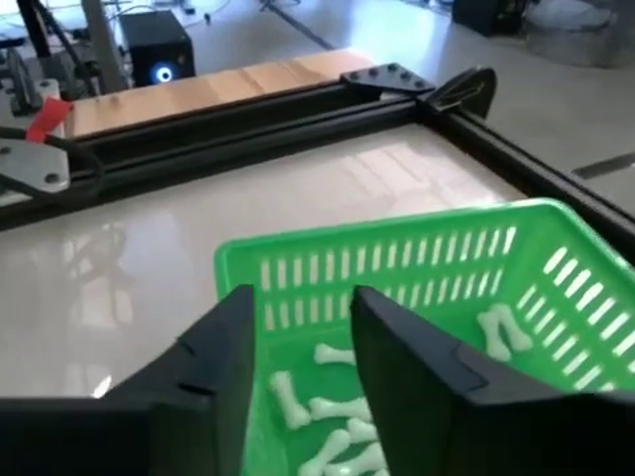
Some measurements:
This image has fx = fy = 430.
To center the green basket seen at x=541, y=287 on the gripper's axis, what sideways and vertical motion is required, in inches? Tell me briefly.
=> Move the gripper 4.3 inches right and 1.3 inches down.
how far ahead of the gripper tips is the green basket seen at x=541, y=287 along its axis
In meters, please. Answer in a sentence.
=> The green basket seen at x=541, y=287 lies ahead of the gripper tips, along the gripper axis, by 0.075 meters.
